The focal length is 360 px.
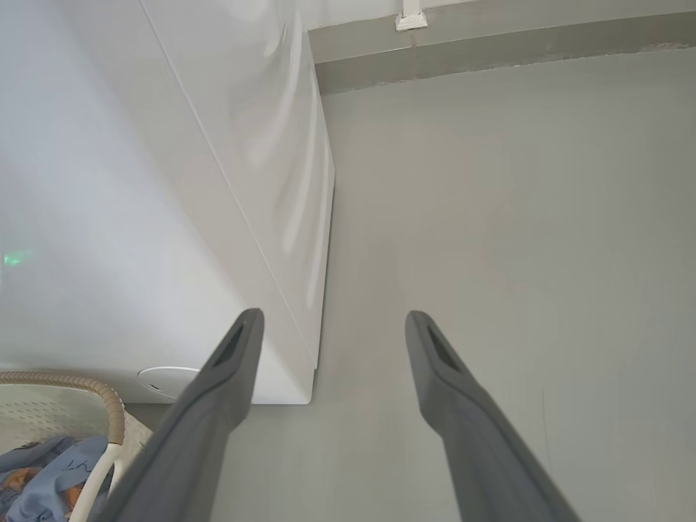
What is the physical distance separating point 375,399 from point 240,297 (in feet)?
0.75

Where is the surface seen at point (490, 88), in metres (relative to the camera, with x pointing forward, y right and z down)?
(0.766, 0.296, -0.356)

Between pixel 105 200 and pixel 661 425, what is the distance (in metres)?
0.47

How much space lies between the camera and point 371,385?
0.40 meters

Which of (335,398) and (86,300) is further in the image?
(335,398)

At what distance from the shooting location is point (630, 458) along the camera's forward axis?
32.0 cm

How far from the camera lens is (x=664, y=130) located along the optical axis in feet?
1.95

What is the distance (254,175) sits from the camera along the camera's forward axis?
25.1cm

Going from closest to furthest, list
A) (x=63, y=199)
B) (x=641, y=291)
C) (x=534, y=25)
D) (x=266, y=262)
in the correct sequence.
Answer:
(x=63, y=199) < (x=266, y=262) < (x=641, y=291) < (x=534, y=25)

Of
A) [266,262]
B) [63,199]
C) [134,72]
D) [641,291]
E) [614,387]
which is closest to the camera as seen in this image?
[134,72]

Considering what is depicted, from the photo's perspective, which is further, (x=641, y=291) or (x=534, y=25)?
(x=534, y=25)

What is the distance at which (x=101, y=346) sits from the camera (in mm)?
279

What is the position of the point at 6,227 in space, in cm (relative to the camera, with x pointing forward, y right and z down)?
(17.2, -17.7, -1.7)

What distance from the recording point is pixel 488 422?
7.1 cm

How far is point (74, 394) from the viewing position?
32.1 centimetres

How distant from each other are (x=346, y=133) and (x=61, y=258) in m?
0.62

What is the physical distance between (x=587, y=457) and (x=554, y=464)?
0.03m

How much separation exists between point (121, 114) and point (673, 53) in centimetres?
103.7

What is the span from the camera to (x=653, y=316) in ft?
1.31

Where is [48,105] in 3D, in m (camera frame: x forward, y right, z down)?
(0.121, -0.108, -0.057)

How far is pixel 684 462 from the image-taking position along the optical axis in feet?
1.02

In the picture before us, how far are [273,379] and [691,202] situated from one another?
57.8cm

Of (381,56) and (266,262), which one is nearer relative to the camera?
(266,262)
